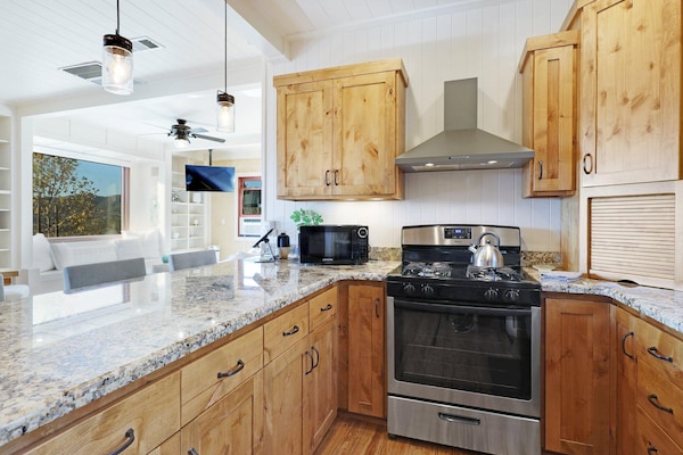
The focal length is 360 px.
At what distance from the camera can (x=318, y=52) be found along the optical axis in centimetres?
294

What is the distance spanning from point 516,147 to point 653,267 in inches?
35.2

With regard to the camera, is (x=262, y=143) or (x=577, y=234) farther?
(x=262, y=143)

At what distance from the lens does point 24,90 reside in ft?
13.2

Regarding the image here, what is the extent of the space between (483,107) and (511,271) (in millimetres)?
1181

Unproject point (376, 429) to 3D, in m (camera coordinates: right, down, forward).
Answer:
(0.21, 1.21, 2.16)

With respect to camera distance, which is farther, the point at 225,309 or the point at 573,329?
the point at 573,329

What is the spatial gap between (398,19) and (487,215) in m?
1.62

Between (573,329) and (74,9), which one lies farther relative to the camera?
(74,9)

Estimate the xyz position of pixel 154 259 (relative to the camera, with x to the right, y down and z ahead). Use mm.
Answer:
(-3207, 554, 6041)

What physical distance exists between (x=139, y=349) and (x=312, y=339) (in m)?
1.01

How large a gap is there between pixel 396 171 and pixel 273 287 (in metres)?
1.24

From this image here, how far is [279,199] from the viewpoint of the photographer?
2.84 m

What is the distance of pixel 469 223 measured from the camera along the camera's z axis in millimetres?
2591

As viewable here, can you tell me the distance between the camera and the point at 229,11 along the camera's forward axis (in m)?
2.29

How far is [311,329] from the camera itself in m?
1.73

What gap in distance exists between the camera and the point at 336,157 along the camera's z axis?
2.54 m

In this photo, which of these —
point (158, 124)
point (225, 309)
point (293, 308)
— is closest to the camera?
point (225, 309)

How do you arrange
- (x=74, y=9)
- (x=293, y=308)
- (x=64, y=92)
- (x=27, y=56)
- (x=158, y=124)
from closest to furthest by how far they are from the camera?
1. (x=293, y=308)
2. (x=74, y=9)
3. (x=27, y=56)
4. (x=64, y=92)
5. (x=158, y=124)

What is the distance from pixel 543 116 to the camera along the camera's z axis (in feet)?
7.01

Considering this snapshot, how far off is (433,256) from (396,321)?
2.25 feet

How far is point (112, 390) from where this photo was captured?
716mm

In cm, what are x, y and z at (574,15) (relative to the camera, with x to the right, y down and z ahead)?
(133, -121, 204)
